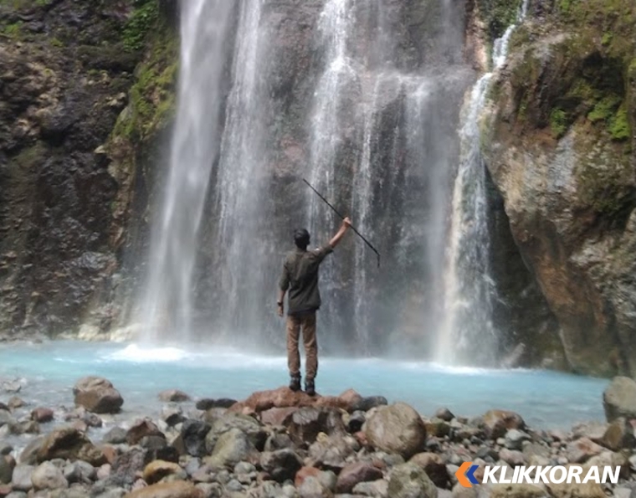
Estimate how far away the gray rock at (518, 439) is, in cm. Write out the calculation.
Edges: (504, 438), (530, 438)
Real size ≈ 23.3 cm
Size in the image = 530 - 504 = 26 px
Focal length ≈ 700 px
Distance from the camera = focal length × real size / size in the image = 700 × 23.3 / 26 = 627.3 cm
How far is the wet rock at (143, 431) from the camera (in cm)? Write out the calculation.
Edges: (126, 439), (162, 432)
Real size ≈ 32.5 cm
Size in the image = √((162 - 126)² + (439 - 432)²) = 37 px
Distance from the camera = focal length × real size / size in the image = 700 × 32.5 / 37 = 614.9 cm
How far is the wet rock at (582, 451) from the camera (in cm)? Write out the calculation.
Edges: (568, 462), (598, 444)
Real size ≈ 29.0 cm
Size in the image = √((598 - 568)² + (462 - 444)²) = 35 px
Distance from the camera = focal length × real size / size in the image = 700 × 29.0 / 35 = 580.0 cm
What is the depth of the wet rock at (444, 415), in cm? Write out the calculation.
Edges: (436, 410), (454, 417)
Real size ≈ 18.4 cm
Size in the image = √((454 - 436)² + (417 - 410)²) = 19 px
Distance from the camera = focal length × real size / size in the image = 700 × 18.4 / 19 = 677.9 cm
